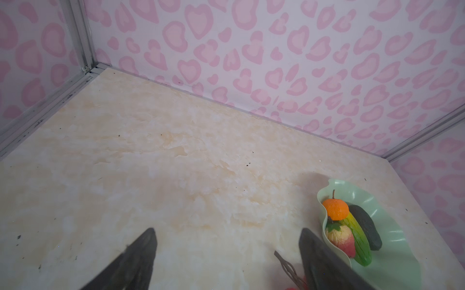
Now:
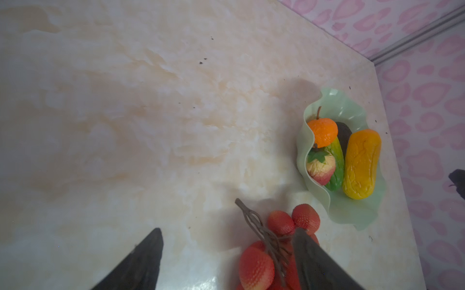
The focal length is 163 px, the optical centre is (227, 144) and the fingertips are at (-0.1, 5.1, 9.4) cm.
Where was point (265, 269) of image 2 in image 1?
out of view
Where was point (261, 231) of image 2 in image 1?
[295, 278]
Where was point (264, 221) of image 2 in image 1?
[298, 275]
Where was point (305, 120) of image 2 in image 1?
[319, 200]
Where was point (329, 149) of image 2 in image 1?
[347, 224]
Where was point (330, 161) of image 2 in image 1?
[346, 230]
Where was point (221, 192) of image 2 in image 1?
[263, 249]
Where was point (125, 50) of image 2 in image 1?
[211, 161]
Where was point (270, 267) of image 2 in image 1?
out of view
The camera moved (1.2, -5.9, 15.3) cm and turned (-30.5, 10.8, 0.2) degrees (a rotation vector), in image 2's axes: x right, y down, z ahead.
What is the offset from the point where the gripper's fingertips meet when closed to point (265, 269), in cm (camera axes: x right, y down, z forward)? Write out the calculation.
Match in image 1: out of view, so can't triangulate
Depth by eye: about 15.8 cm
Right of the camera: about 3.7 cm
Down from the camera: about 11.4 cm
From the fingertips = (right, down, depth) - fingertips = (3.7, 11.4, 15.8) - (-0.1, 5.1, 9.4) = (3.8, 6.3, 6.4) cm
If I closed now, would that point be between the fingertips? no
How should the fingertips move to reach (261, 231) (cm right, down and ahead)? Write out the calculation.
Match in image 1: (295, 278)
Lens distortion: small, but non-square pixels can throw off triangulation
Depth by eye: about 19.5 cm
Right of the camera: about 4.1 cm
Down from the camera: about 9.8 cm
From the fingertips = (right, down, depth) - fingertips = (4.1, 9.8, 19.5) - (-0.1, 5.1, 9.4) = (4.2, 4.7, 10.1) cm
If I closed now, would that point be between the fingertips? no
